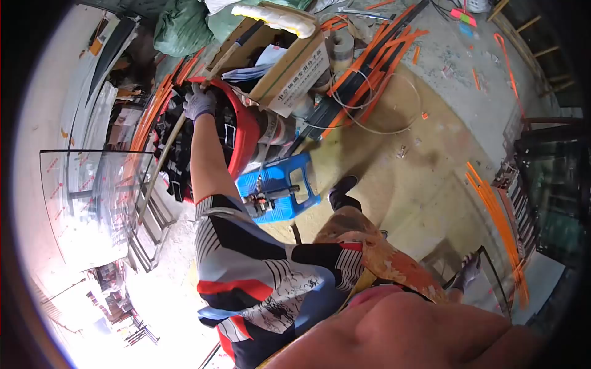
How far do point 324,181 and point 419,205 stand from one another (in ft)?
2.37

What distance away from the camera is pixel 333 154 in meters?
1.28

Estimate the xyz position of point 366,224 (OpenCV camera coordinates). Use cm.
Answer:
(23.7, 15.9, 66.4)

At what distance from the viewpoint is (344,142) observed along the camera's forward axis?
4.072 feet

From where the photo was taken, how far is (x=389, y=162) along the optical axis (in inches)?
47.00

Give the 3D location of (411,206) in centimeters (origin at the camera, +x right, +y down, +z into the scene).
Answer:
(76.7, 17.7, 118.1)

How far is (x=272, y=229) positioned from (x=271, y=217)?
561 mm

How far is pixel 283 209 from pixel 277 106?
473 millimetres

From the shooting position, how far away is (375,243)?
267 millimetres

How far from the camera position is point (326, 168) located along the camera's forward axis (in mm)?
1299

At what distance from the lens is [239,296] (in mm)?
130

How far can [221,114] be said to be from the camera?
57.0 cm

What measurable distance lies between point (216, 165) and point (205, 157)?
0.095 feet

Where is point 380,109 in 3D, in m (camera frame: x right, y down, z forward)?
(0.515, -0.486, 1.125)

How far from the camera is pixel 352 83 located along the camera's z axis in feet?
3.64

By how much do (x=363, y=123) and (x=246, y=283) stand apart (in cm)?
122.3

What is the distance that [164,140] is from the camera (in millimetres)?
536

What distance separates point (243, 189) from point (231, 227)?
2.441 ft
